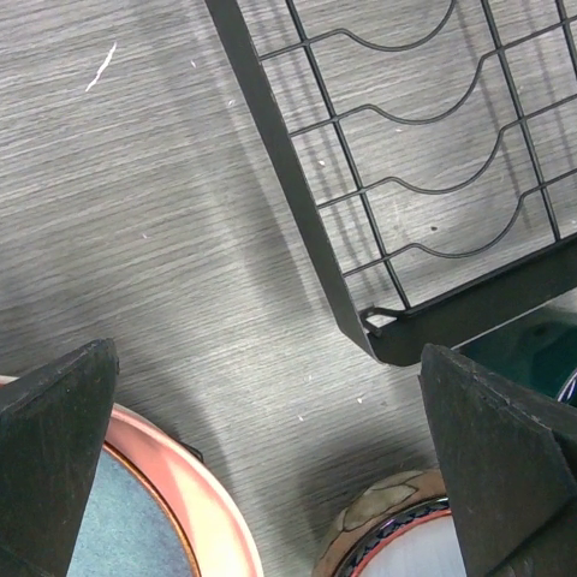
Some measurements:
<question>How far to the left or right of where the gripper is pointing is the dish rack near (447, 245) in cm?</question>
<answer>Right by 9.8 centimetres</answer>
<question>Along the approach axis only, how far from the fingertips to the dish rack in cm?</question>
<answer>12.0 centimetres</answer>
